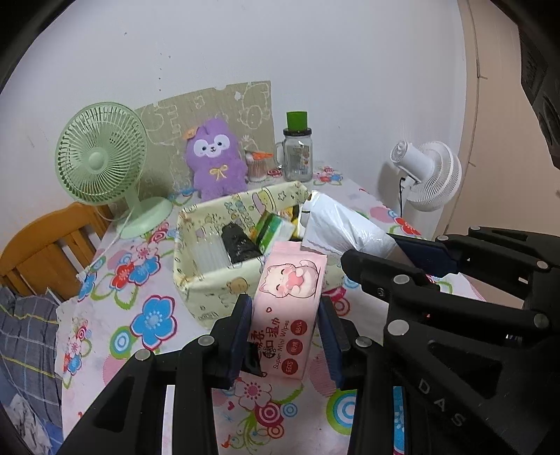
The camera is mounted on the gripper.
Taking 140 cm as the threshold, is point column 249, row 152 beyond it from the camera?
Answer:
Nope.
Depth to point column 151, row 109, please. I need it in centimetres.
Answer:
40.7 cm.
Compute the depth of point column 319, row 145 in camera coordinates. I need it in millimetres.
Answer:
646 mm.
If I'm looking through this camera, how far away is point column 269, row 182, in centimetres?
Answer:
56.6 cm.
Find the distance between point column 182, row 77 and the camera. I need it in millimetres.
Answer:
387 mm.
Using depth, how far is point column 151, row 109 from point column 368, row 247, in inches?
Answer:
24.0 in.
